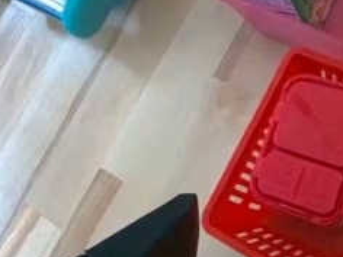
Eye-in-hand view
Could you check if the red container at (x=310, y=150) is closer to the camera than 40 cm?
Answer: yes
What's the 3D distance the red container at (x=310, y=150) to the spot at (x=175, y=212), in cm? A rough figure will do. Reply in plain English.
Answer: The distance from the red container at (x=310, y=150) to the spot at (x=175, y=212) is 13 cm.
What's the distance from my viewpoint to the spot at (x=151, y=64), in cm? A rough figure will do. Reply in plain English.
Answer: The spot at (x=151, y=64) sits 36 cm from the camera.
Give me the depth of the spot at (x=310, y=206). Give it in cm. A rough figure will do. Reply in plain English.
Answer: From the lens, the spot at (x=310, y=206) is about 20 cm away.
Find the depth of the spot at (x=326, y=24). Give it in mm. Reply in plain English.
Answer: The estimated depth of the spot at (x=326, y=24) from the camera is 305 mm.
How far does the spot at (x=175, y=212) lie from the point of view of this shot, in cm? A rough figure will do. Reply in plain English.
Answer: The range from the camera to the spot at (x=175, y=212) is 10 cm.
